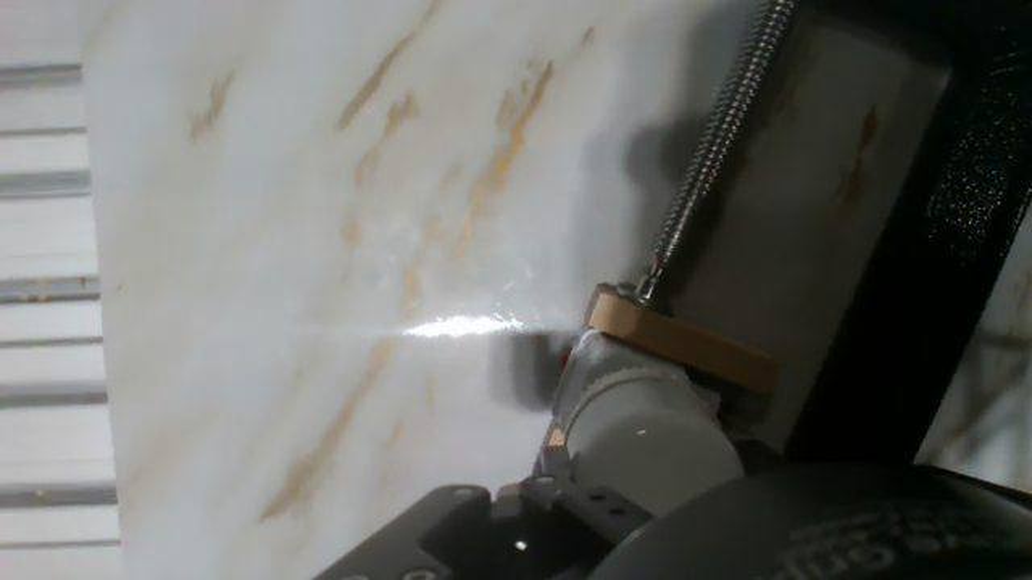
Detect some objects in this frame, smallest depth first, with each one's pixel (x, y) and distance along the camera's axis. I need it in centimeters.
wooden block: [711, 353], 27.9 cm
metal spring: [769, 28], 28.2 cm
black metal frame: [937, 260], 29.0 cm

